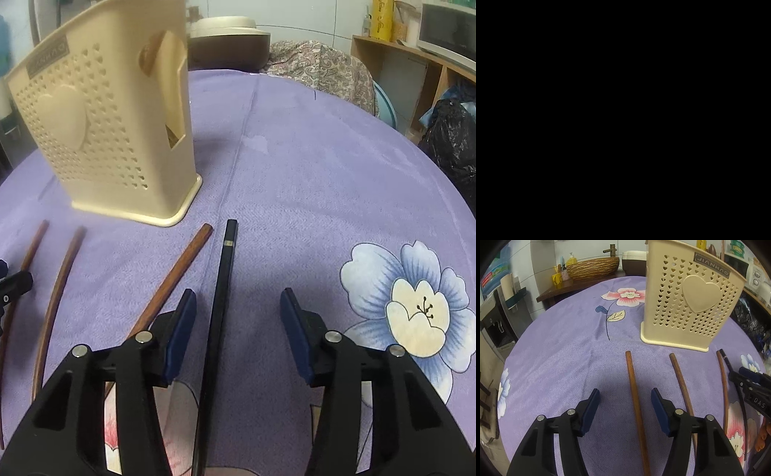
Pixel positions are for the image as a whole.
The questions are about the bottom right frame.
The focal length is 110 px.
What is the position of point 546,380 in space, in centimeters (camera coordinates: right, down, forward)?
(-11.4, 2.6, 13.0)

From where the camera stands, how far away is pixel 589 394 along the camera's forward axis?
12.2 centimetres

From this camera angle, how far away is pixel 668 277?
86 mm

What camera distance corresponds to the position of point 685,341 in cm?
16.1

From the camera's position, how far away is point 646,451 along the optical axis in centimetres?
8.6

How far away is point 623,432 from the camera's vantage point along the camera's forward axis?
3.90 inches

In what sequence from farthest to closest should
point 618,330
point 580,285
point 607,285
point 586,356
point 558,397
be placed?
point 580,285
point 607,285
point 618,330
point 586,356
point 558,397

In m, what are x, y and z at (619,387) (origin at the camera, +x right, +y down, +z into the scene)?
(-0.008, 0.031, 0.129)

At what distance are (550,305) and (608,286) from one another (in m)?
0.516

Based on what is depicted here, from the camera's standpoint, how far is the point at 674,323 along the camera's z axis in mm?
139

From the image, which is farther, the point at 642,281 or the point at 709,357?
the point at 642,281

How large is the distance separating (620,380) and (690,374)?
100 mm

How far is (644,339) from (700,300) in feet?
0.344

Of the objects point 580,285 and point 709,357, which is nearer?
point 709,357

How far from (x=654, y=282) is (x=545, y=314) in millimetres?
316

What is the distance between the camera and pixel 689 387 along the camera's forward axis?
0.128m

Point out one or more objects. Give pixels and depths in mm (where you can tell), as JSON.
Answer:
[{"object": "purple floral tablecloth", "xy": [562, 367], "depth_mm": 142}, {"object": "cream perforated plastic utensil holder", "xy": [689, 300], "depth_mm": 102}, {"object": "woven wicker basin", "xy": [593, 267]}]

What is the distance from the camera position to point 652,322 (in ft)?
0.469
